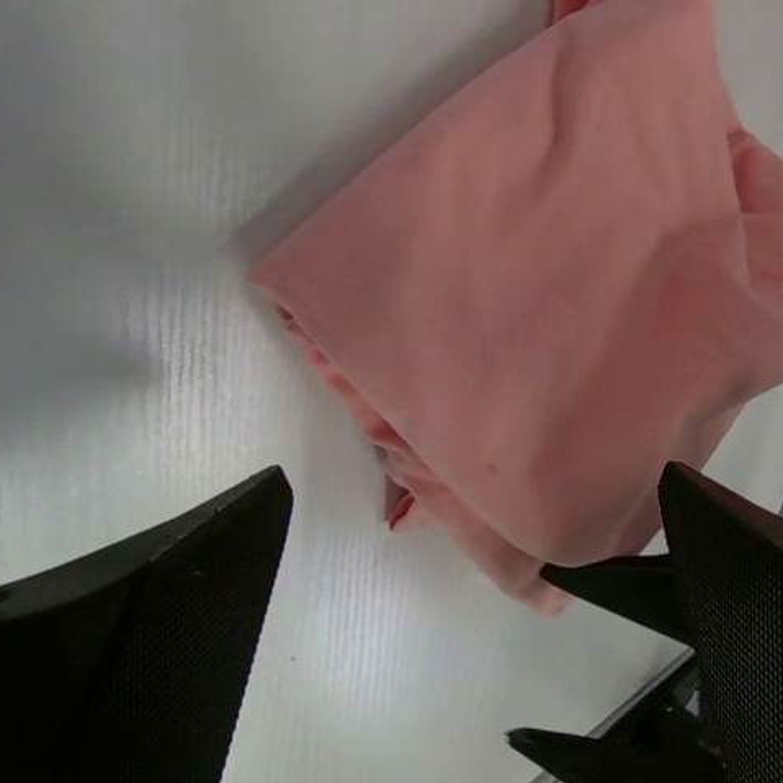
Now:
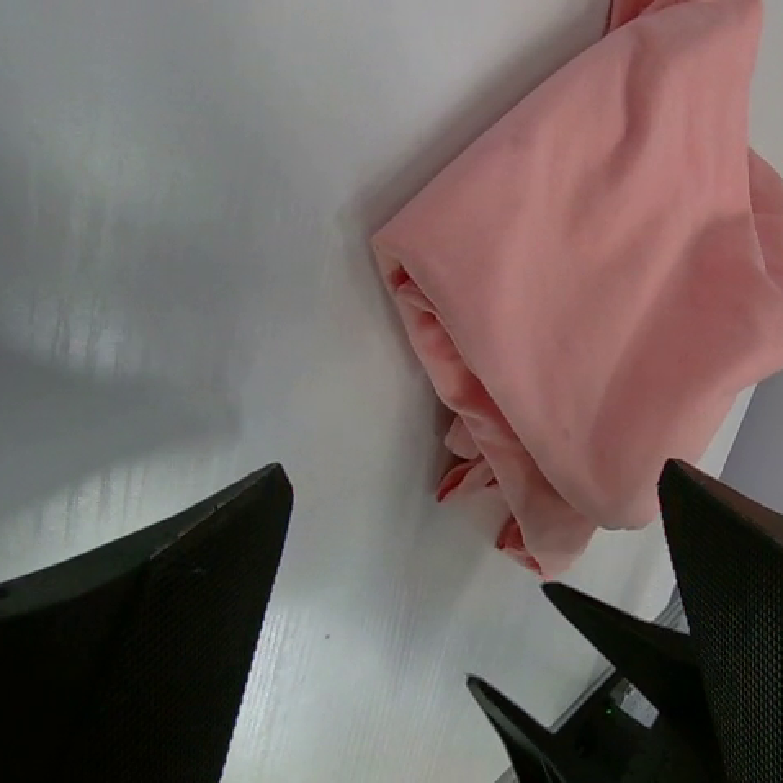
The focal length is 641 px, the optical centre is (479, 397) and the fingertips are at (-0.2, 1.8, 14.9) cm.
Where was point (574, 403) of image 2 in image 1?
[504, 435]
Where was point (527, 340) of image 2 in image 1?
[440, 371]
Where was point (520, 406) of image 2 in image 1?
[434, 442]
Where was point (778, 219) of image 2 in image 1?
[782, 219]
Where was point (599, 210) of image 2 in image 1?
[527, 227]
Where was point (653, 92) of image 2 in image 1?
[578, 98]
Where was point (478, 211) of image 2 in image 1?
[369, 242]
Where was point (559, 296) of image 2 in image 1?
[484, 321]
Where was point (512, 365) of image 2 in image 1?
[421, 399]
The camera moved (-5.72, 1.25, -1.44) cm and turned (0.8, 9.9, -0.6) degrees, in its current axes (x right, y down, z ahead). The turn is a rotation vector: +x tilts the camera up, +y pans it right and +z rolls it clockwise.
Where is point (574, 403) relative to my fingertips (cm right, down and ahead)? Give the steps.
Same point in image 1: (504, 435)
Lens distortion: small
Corrected for the turn = (504, 435) rotated by (-0.8, -9.9, 0.6) degrees = (392, 444)
Parallax in x = 392 - 574 = -182 px
Pixels from centre = 392 - 479 = -87 px
Depth = (focal length * move right - pixels from centre * move ahead) / parallax = (641 * (-5.72) - (-87) * (-1.44)) / (-182) = (-3666.52 - 125.28) / (-182) = -3791.8 / (-182) = 20.8 cm
Right of the camera = (x - centre x) * depth / focal length = (574 - 479) * 20.8 / 641 = 3.1 cm
Down from the camera = (y - centre y) * depth / focal length = (403 - 397) * 20.8 / 641 = 0.2 cm
From the fingertips = (right, down, depth) - fingertips = (3.1, 0.2, 20.8) - (-0.2, 1.8, 14.9) = (3.3, -1.6, 5.9) cm
Between the fingers? no
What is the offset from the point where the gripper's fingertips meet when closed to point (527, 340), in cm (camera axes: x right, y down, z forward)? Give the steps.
Same point in image 1: (440, 371)
Lens distortion: small
Corrected for the turn = (440, 371) rotated by (-0.8, -9.9, 0.6) degrees = (327, 378)
Parallax in x = 327 - 527 = -200 px
Pixels from centre = 327 - 479 = -152 px
Depth = (focal length * move right - pixels from centre * move ahead) / parallax = (641 * (-5.72) - (-152) * (-1.44)) / (-200) = (-3666.52 - 218.88) / (-200) = -3885.4 / (-200) = 19.4 cm
Right of the camera = (x - centre x) * depth / focal length = (527 - 479) * 19.4 / 641 = 1.5 cm
Down from the camera = (y - centre y) * depth / focal length = (340 - 397) * 19.4 / 641 = -1.7 cm
From the fingertips = (right, down, depth) - fingertips = (1.5, -1.7, 19.4) - (-0.2, 1.8, 14.9) = (1.7, -3.5, 4.5) cm
Between the fingers? no
